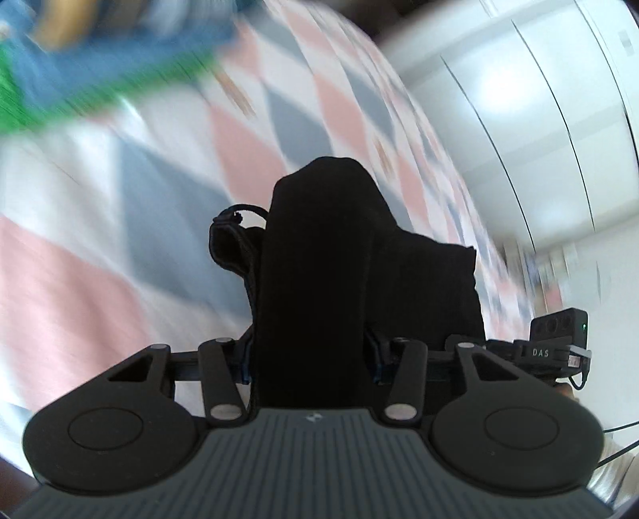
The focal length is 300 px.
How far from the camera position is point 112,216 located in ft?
0.660

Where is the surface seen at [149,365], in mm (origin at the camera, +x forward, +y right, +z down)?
(80, -52, 34)

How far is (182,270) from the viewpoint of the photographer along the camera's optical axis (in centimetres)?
23.6

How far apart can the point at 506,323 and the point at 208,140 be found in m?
1.238

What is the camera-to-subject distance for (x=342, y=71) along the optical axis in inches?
22.27

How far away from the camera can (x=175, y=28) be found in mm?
172

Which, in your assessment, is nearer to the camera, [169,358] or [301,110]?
[169,358]

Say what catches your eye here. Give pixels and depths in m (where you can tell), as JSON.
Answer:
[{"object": "checked bedspread", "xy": [119, 199], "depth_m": 0.209}, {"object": "black garment", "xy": [319, 240]}]

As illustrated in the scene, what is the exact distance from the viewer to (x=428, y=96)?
65.19 inches

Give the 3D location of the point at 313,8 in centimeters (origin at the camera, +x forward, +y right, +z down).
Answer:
(70.5, -0.2, -78.9)

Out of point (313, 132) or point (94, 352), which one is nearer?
point (94, 352)

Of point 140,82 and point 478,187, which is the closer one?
point 140,82

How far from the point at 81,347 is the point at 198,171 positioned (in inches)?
7.72

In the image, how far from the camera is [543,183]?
1652 millimetres

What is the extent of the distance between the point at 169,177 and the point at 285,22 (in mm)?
509

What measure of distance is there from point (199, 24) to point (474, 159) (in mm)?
2068

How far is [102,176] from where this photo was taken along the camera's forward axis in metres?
0.201

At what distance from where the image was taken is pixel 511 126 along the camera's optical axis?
1.531m
